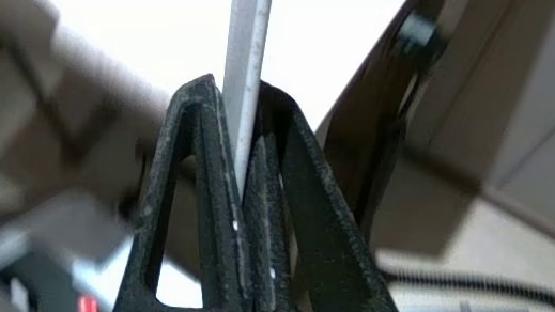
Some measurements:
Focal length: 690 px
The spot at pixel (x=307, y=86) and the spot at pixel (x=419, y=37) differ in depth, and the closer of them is the spot at pixel (x=307, y=86).
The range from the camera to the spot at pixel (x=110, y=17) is 18 inches.
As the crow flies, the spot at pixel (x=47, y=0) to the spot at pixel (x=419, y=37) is 11 inches.
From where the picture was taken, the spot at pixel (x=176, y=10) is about 18 inches away.
